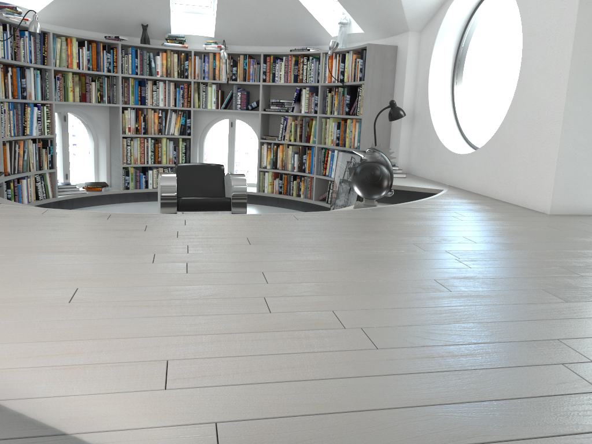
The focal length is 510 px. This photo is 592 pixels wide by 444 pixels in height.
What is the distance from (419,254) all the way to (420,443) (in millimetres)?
1366

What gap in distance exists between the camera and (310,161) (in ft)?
21.9

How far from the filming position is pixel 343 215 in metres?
3.05

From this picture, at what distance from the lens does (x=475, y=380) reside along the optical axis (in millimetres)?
1179

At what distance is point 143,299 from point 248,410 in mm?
678

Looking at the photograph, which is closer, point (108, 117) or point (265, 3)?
point (265, 3)

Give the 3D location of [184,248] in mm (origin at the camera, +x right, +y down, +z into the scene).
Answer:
(-469, 178, 2160)

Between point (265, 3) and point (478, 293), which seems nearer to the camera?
point (478, 293)

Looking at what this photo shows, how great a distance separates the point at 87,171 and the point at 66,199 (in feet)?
69.0

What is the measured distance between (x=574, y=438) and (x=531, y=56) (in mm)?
3246

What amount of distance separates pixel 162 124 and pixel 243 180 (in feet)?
8.09

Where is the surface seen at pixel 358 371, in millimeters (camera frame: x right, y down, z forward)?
(145, 384, 1194)

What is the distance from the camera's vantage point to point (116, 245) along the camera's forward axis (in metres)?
2.16

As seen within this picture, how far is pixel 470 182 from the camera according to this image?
4.38m

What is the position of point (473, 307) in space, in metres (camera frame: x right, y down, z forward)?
(0.57, 0.32, 1.64)

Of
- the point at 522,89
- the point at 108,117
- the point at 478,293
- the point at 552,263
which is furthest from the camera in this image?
the point at 108,117

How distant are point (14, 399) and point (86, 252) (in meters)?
1.08

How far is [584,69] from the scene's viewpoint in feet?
10.8

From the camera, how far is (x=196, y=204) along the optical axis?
4.87 m

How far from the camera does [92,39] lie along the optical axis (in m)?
6.13

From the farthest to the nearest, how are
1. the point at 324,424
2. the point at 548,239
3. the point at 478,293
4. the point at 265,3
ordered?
the point at 265,3, the point at 548,239, the point at 478,293, the point at 324,424

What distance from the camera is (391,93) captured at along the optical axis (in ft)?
18.6

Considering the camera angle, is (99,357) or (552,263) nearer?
(99,357)
